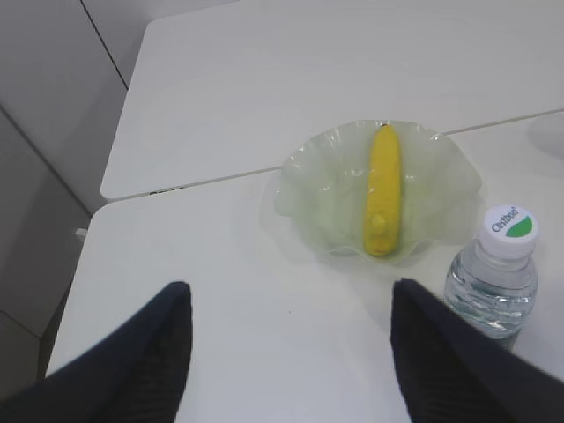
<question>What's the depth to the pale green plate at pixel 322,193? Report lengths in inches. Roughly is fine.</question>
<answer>21 in</answer>
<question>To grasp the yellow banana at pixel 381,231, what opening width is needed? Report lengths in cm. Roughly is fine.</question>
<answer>4 cm</answer>
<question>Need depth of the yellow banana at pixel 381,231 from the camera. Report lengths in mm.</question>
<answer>394 mm</answer>
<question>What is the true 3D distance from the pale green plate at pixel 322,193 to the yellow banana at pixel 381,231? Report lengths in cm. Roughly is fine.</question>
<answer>15 cm</answer>
